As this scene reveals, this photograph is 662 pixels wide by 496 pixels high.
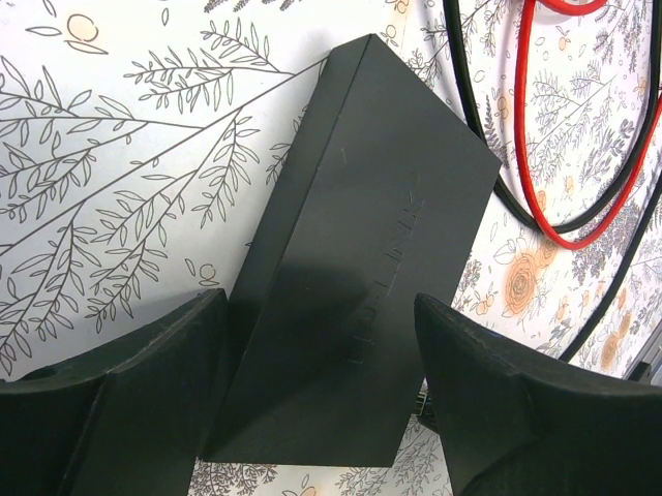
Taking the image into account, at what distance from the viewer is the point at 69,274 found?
4.82 inches

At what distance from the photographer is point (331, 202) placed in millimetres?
143

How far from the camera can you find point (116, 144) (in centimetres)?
12.4

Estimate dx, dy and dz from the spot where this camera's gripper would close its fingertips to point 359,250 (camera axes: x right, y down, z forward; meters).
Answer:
(0.015, -0.018, 0.005)

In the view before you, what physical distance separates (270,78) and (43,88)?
0.072 metres

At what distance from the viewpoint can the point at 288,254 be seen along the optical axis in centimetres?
13.6

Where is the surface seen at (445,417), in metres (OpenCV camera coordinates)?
(0.034, 0.046, 0.112)

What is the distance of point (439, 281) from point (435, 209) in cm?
3.4

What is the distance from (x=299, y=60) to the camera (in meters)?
0.156

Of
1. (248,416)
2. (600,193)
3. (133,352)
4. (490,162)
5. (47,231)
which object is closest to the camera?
(133,352)

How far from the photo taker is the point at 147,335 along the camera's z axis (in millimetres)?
98

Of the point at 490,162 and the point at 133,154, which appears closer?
the point at 133,154

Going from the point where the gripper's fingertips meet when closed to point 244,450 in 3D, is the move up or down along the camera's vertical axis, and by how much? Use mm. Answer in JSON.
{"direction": "down", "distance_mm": 51}

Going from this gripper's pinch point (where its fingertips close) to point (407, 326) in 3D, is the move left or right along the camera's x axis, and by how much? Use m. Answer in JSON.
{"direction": "right", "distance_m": 0.038}

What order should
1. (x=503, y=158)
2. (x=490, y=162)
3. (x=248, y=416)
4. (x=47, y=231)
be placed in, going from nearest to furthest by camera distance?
(x=47, y=231) → (x=248, y=416) → (x=490, y=162) → (x=503, y=158)

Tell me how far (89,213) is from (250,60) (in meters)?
0.076

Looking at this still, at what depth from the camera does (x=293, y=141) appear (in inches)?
6.29

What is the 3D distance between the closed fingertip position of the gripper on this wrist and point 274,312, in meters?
0.019

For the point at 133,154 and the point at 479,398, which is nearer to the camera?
the point at 479,398

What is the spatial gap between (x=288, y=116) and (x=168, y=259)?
70 mm

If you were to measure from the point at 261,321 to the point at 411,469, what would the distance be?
171mm

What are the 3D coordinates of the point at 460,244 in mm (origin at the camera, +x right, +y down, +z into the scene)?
(64, -3, 190)

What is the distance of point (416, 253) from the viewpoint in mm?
173

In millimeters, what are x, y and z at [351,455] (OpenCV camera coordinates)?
(12, 86, 171)

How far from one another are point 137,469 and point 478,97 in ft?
0.748

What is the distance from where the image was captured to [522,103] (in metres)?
0.228

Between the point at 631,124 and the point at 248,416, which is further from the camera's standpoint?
the point at 631,124
